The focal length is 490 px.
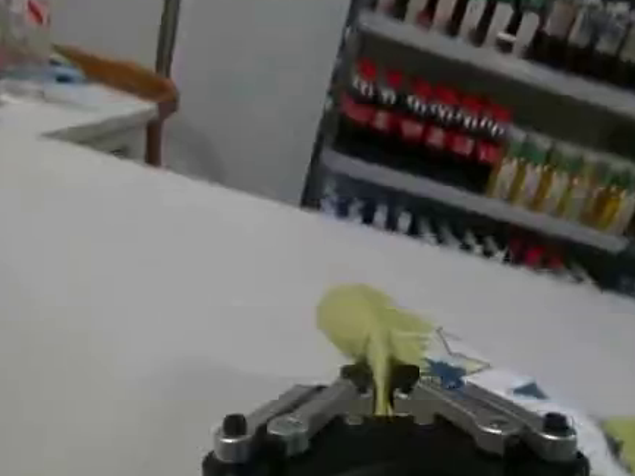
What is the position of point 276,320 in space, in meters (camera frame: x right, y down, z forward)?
(-0.029, 0.060, 0.353)

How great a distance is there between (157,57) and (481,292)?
1.671m

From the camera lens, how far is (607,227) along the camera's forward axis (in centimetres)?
132.4

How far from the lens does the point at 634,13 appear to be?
1.174 metres

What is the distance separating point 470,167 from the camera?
132.1 centimetres

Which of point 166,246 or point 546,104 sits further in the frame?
point 546,104

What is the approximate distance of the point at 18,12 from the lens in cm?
70.8

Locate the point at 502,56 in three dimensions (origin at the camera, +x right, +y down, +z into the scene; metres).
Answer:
(0.466, -0.457, 1.197)

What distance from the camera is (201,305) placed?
348mm

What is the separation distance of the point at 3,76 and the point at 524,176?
1.164 m

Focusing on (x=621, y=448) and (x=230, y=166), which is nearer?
(x=621, y=448)

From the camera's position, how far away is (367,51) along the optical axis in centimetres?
149.3

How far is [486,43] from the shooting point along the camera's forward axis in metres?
1.218

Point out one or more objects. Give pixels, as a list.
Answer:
- yellow-green cloth (371,330)

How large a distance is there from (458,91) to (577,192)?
493mm

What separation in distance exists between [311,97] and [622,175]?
105.9 cm

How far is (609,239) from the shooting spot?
130.8cm

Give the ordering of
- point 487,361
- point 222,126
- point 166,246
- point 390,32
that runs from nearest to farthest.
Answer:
1. point 487,361
2. point 166,246
3. point 390,32
4. point 222,126
